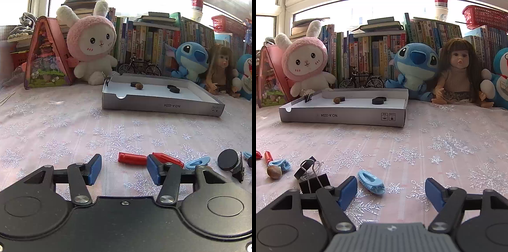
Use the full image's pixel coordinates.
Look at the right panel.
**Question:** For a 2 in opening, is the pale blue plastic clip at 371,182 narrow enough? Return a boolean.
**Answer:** True

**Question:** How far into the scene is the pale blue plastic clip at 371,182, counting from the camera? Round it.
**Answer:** 16 cm.

